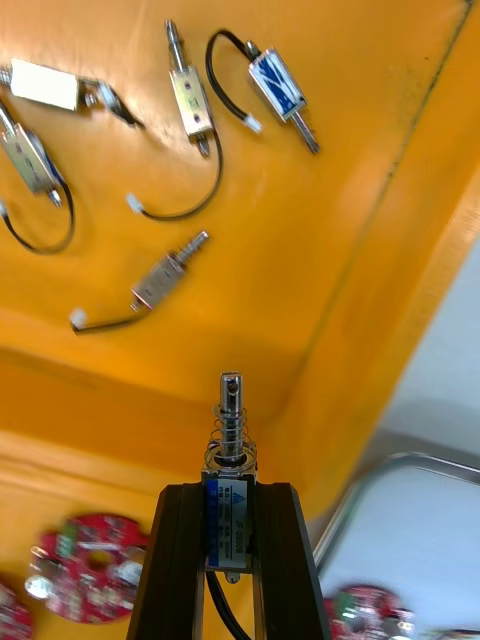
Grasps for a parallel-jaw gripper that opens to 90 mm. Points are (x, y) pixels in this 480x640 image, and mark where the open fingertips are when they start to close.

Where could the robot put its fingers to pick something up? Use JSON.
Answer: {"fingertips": [[195, 109], [243, 81]]}

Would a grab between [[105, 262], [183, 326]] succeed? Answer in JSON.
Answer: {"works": true}

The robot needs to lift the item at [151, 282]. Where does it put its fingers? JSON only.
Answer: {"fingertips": [[150, 242], [198, 287]]}

